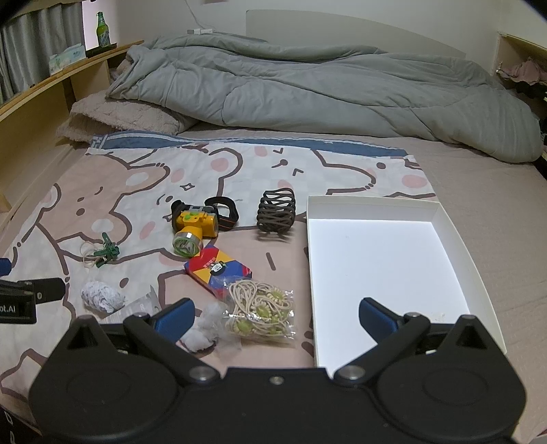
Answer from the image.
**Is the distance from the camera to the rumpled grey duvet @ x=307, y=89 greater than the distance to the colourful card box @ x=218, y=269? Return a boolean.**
True

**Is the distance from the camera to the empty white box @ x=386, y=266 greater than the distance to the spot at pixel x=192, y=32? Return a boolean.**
False

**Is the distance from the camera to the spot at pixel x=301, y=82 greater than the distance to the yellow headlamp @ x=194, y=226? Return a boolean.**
True

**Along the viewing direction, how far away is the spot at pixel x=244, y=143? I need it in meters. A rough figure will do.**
0.61 m

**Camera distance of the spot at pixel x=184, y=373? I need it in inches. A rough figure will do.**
2 in

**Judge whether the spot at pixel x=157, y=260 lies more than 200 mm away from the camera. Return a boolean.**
True

